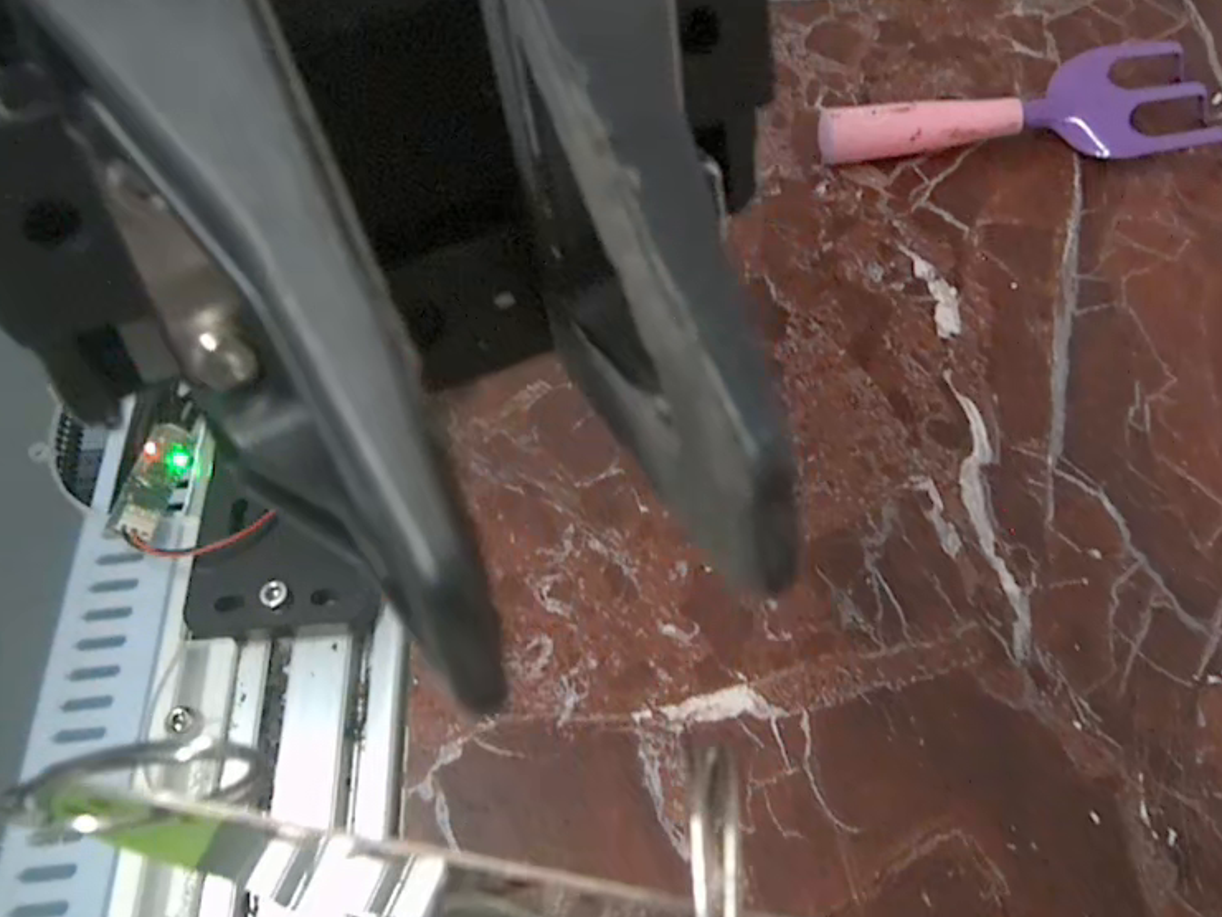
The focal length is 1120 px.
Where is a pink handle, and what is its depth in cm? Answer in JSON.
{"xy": [897, 126], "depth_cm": 56.0}
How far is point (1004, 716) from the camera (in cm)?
40.8
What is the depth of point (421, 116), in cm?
14.0
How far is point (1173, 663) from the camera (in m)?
0.42
